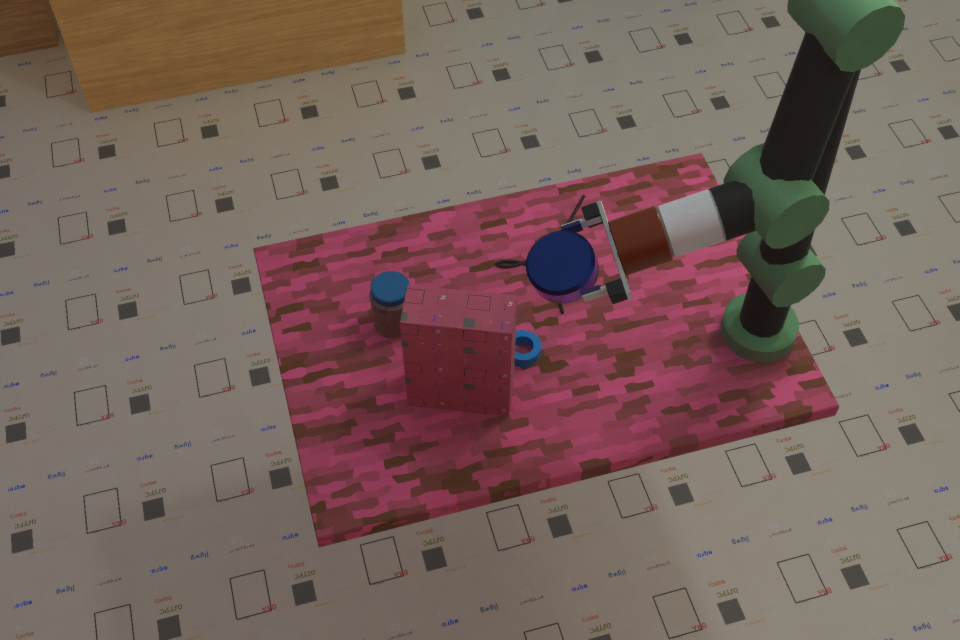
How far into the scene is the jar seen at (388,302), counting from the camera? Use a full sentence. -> Seen from the camera, the jar seen at (388,302) lies at a depth of 1.69 m.
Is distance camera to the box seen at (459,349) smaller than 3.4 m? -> yes
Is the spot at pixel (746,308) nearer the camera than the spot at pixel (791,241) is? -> no
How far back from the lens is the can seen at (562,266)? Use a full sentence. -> Measured from the camera, the can seen at (562,266) is 1.39 m away.
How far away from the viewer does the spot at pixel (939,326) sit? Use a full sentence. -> From the lens, the spot at pixel (939,326) is about 2.74 m away.
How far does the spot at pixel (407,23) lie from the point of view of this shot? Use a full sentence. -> The depth of the spot at pixel (407,23) is 3.37 m.
